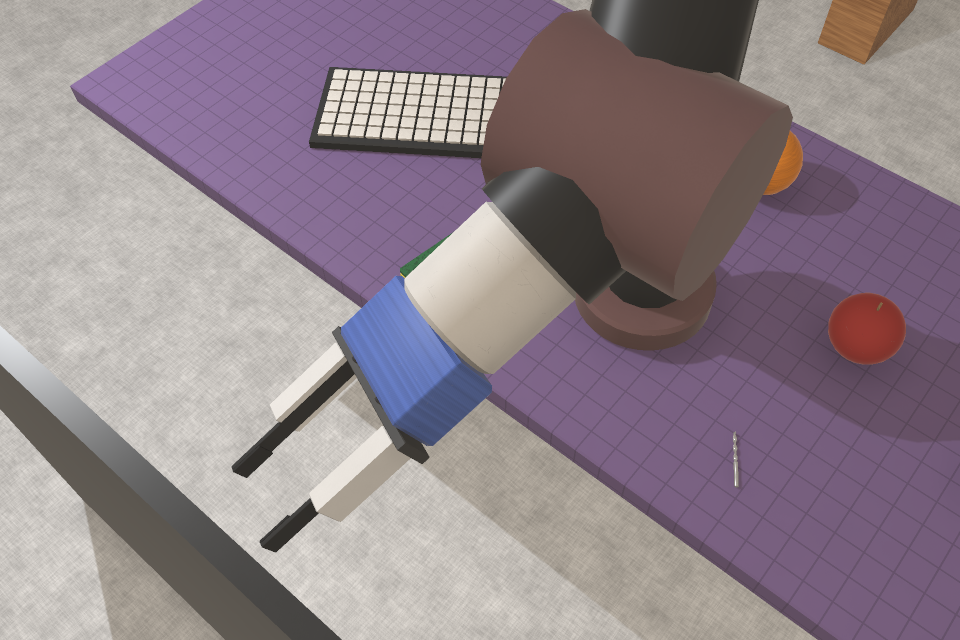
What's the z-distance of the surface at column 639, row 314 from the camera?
The depth at the surface at column 639, row 314 is 92.6 cm.
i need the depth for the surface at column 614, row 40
The surface at column 614, row 40 appears at a camera distance of 46.0 cm.
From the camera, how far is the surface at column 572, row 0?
The depth of the surface at column 572, row 0 is 244.3 cm.
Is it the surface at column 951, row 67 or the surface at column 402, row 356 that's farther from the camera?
Of the surface at column 951, row 67 and the surface at column 402, row 356, the one with the larger depth is the surface at column 951, row 67.
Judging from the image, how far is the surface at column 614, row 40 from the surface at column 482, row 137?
The surface at column 614, row 40 and the surface at column 482, row 137 are 63.8 cm apart.
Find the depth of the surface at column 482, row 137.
The surface at column 482, row 137 is at a depth of 109.0 cm.
